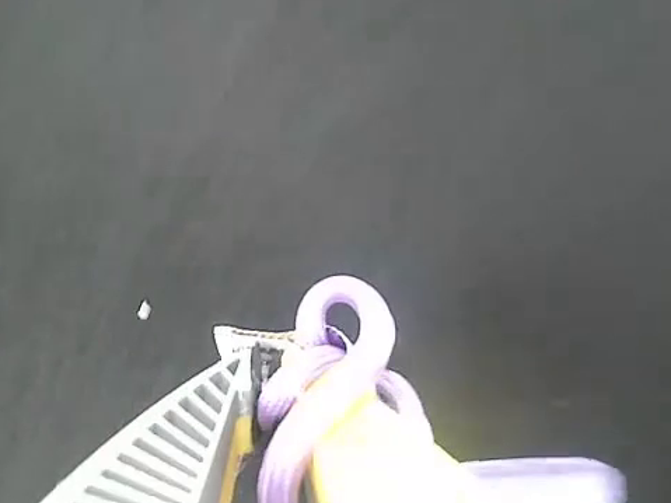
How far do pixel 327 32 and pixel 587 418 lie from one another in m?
0.230

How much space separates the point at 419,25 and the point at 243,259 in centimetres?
15.2

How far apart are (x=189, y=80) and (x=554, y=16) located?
192 millimetres

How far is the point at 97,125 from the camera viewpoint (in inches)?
12.36

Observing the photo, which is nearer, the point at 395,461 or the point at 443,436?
the point at 395,461

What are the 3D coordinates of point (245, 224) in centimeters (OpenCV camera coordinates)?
(-4.4, -1.3, 31.0)

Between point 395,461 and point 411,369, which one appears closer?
point 395,461

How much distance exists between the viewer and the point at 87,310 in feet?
0.983

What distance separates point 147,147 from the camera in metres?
0.314

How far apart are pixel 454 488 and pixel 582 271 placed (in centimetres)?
25.0

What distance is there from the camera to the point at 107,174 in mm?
311

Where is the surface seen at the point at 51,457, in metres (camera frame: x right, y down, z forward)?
(-0.130, 0.094, 0.288)

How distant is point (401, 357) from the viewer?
0.303 metres

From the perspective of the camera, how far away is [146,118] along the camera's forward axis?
1.036 feet

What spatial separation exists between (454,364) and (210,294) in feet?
0.400

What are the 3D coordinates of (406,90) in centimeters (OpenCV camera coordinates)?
(3.6, -8.2, 32.5)

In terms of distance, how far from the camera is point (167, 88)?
1.046 feet

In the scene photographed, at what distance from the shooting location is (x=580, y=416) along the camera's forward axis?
303mm

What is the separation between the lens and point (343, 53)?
327mm

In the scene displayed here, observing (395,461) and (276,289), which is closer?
(395,461)

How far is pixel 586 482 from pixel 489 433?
0.162 ft
